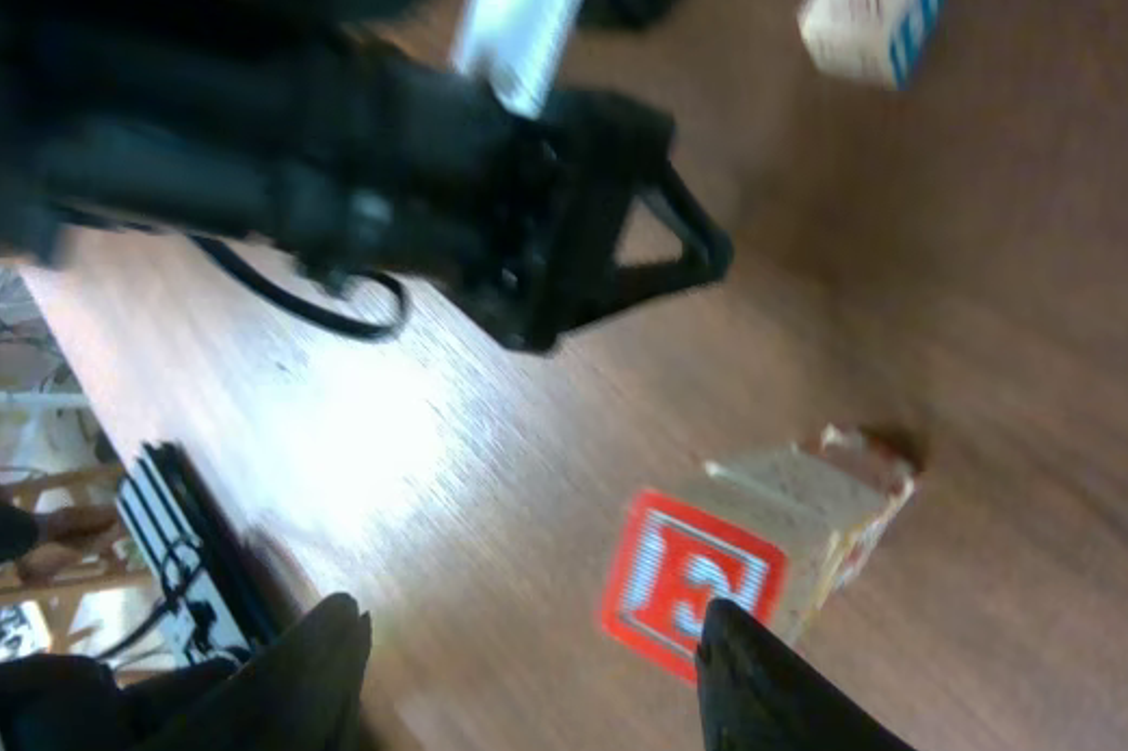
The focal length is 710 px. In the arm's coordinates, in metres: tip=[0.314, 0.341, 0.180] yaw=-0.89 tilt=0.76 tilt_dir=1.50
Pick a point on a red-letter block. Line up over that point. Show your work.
Red-letter block: at (689, 561)
Where the gripper would land: (654, 577)
Offset right in the picture ≈ 0.007 m
Offset up in the picture ≈ 0.004 m
Picture right, in the arm's axes = (cos(yaw), sin(yaw)) = (cos(-0.89), sin(-0.89)) = (0.629, -0.777)
Picture up, in the arm's axes = (-sin(yaw), cos(yaw)) = (0.777, 0.629)
Move = offset right × picture right + offset up × picture up = 0.007 × (0.629, -0.777) + 0.004 × (0.777, 0.629) = (0.008, -0.003) m
New position = tip + move = (0.314, 0.341) + (0.008, -0.003) = (0.322, 0.338) m
Distance to move = √(0.008² + (-0.003)²) = 0.009 m
Lined up already (within 0.02 m)? 0.009 < 0.02, so yes
